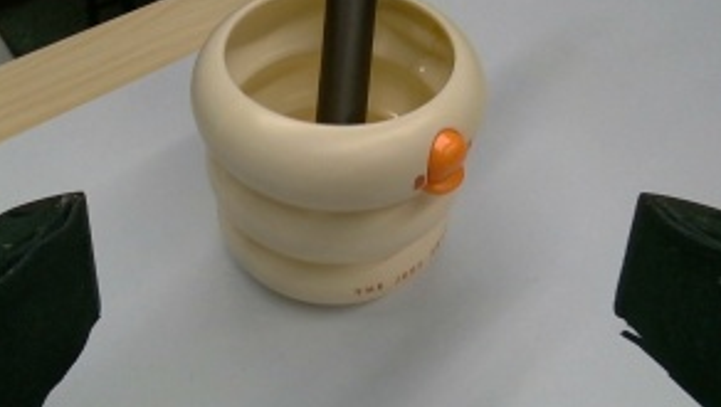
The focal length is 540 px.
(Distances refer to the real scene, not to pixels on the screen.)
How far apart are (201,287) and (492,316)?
12.5cm

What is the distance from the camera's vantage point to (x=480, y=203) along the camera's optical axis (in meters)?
0.267

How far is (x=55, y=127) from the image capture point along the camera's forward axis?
285mm

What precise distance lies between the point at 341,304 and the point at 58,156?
0.566 feet

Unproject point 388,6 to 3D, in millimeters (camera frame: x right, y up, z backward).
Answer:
(11, 76, -208)

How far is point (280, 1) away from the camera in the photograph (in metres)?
0.200

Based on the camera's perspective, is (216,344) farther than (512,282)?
No

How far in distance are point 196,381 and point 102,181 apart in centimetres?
12.2

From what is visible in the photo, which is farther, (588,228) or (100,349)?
(588,228)

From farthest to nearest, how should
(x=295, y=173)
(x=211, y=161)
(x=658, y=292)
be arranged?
(x=211, y=161) > (x=295, y=173) > (x=658, y=292)

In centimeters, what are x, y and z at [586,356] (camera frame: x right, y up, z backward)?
(9.1, -6.2, -22.3)

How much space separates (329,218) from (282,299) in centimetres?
6.5

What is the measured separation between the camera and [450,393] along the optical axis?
8.21 inches

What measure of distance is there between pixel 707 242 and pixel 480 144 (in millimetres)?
218

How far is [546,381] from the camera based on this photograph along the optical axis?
0.705ft

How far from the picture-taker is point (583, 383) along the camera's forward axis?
8.48 inches

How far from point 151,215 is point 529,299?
177mm

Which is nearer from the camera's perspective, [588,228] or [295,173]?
[295,173]

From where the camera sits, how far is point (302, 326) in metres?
0.220

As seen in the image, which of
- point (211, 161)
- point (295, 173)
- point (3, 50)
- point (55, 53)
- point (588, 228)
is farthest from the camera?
point (3, 50)

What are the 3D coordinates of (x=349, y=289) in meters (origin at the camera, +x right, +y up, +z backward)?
(-0.005, -0.034, -0.211)

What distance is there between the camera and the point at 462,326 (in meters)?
0.226

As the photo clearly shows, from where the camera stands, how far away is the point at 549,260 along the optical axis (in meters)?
0.250
